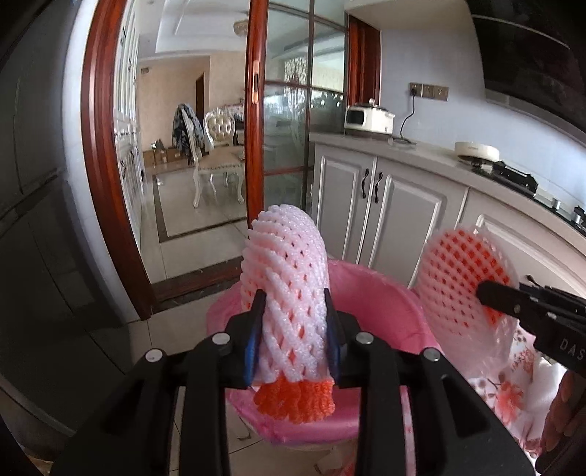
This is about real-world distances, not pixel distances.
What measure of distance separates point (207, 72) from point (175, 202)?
3.20 metres

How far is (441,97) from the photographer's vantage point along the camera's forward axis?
2.799 ft

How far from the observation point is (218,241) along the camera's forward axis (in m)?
1.67

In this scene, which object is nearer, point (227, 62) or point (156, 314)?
point (156, 314)

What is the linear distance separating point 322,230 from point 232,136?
2.56 m

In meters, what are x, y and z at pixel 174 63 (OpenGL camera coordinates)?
(-2.524, 3.812, -3.216)

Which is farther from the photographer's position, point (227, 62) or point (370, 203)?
point (227, 62)

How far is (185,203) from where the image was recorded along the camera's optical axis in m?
2.34

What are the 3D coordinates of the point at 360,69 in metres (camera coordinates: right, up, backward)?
(0.450, 1.128, -1.118)

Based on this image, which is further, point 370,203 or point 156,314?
point 156,314

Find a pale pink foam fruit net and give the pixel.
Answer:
[288, 293]

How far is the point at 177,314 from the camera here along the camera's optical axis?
3.343 feet

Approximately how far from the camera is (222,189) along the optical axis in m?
2.76

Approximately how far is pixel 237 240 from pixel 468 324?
1668 millimetres

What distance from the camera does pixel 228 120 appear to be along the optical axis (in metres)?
2.95

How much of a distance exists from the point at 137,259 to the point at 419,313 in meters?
1.14

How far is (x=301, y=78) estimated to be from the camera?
40.06 inches

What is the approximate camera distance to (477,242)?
12.8 cm
